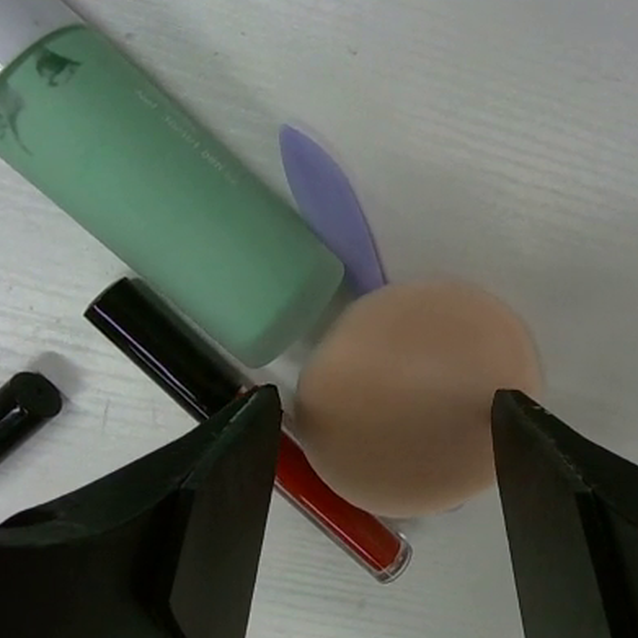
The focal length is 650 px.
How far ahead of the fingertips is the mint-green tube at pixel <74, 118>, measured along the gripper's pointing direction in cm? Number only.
2.0
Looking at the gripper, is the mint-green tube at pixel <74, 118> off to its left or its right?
left
